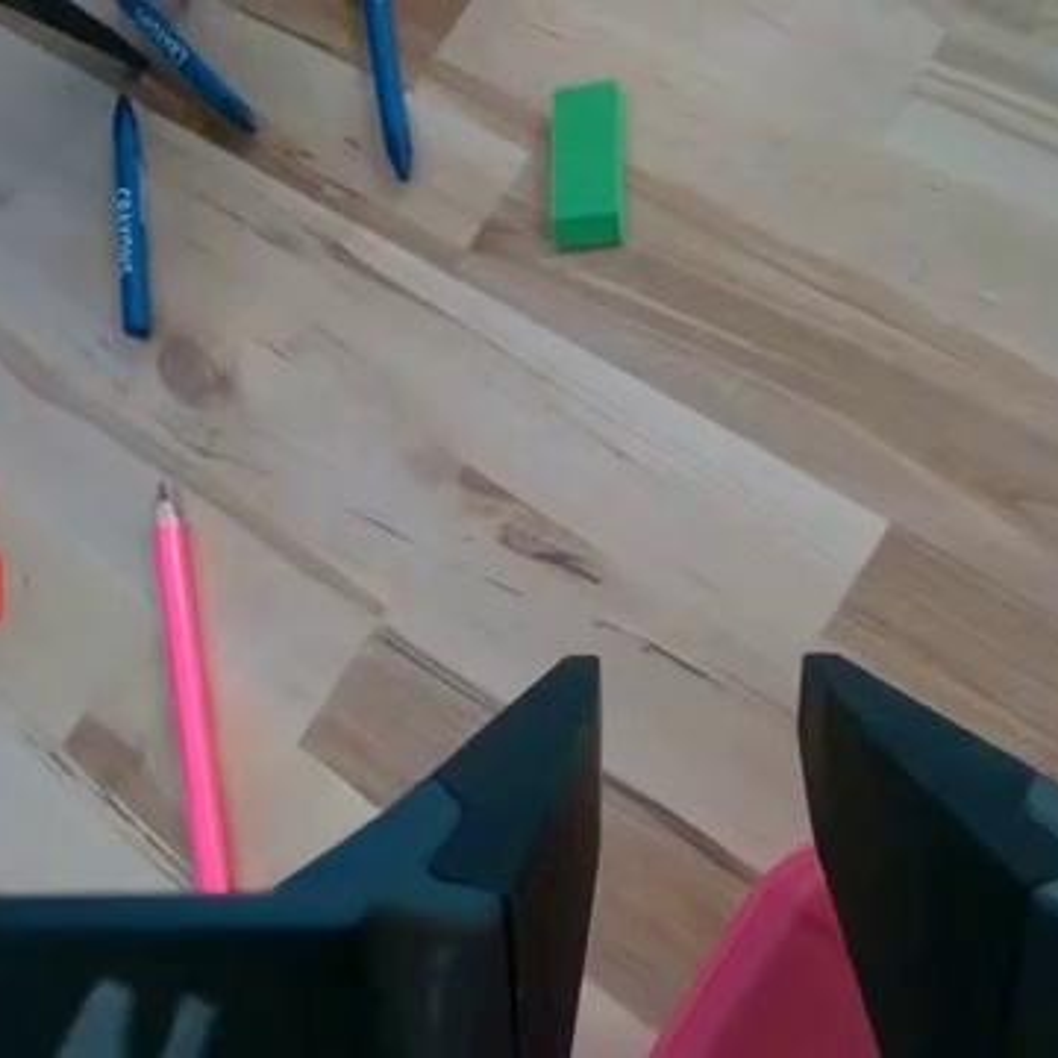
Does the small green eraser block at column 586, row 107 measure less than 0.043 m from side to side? yep
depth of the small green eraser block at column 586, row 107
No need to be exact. 0.27 m
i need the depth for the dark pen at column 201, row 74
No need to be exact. 0.31 m
